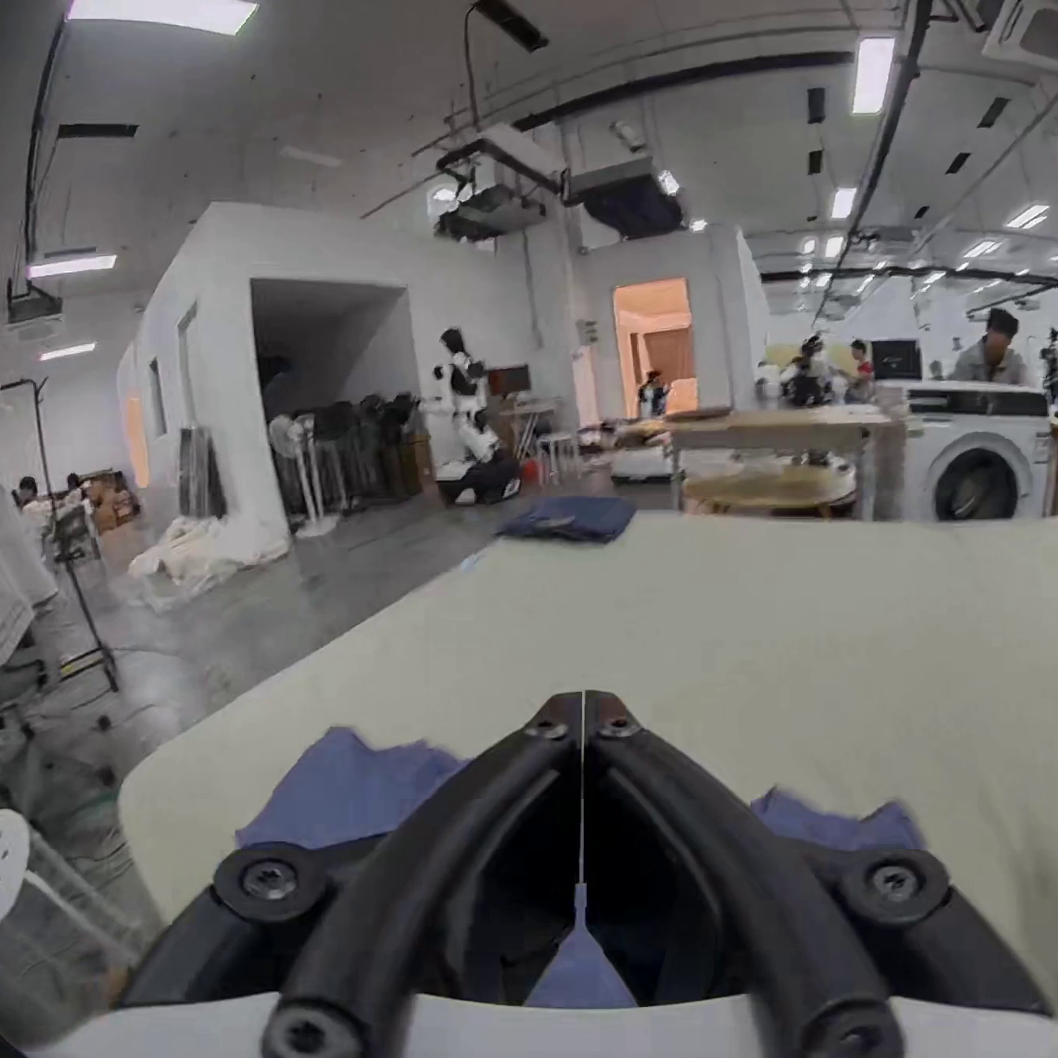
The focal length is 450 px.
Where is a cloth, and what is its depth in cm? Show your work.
Position in the image: (577, 519)
Edge pixels: (513, 518), (630, 520)
Size in pixels = sqrt((630 - 513)**2 + (520 - 518)**2) = 117 px
Real size ~ 27.4 cm
Depth = focal length * real size / size in pixels = 450 * 27.4 / 117 = 105.4 cm
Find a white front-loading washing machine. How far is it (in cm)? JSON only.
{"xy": [966, 473], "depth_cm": 113.1}
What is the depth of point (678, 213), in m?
5.262
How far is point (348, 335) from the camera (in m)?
4.894
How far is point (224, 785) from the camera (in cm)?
29.9
